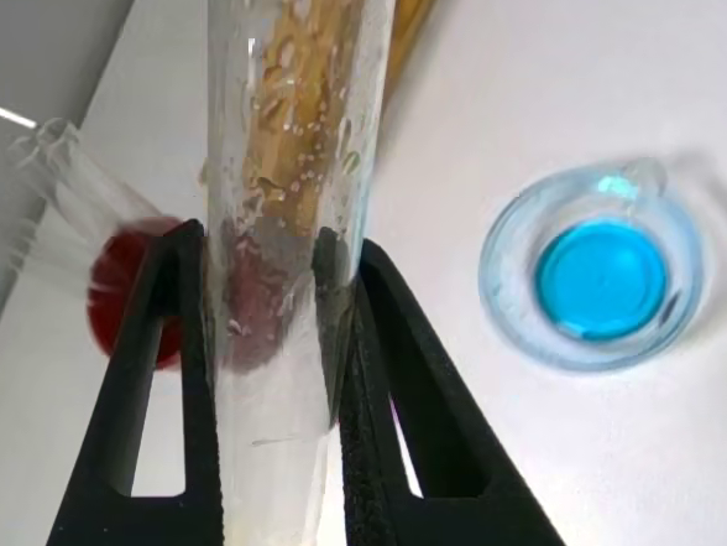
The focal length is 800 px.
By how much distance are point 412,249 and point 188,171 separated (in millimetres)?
162

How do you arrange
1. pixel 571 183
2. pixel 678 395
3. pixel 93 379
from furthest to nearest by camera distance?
pixel 93 379
pixel 571 183
pixel 678 395

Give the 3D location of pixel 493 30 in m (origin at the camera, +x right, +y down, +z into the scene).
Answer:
(0.066, -0.128, 0.446)

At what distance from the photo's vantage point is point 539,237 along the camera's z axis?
0.418 metres

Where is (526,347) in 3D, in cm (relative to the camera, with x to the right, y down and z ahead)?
(7.6, 3.6, 41.0)

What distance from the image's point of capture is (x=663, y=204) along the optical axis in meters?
0.402

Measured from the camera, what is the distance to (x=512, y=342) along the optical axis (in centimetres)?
41.3

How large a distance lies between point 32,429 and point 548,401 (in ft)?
1.140

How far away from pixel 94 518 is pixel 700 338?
1.167ft

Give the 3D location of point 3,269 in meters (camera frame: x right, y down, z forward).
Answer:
(-0.265, -0.003, 0.552)

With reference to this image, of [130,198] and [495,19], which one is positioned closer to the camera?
[495,19]

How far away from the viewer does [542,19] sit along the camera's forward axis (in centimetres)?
43.7

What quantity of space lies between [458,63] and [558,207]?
9.8 cm

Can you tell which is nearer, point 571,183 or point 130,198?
point 571,183

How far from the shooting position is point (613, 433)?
39.5 centimetres

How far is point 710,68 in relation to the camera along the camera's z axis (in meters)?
0.404

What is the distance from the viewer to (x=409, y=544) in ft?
0.255

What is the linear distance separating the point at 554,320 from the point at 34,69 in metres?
0.362

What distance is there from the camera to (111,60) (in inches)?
21.70

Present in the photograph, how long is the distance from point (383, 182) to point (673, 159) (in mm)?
140

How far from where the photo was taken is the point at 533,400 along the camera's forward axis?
1.346ft

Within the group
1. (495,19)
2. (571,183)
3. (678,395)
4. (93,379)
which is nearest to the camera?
(678,395)

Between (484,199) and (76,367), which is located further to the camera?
(76,367)
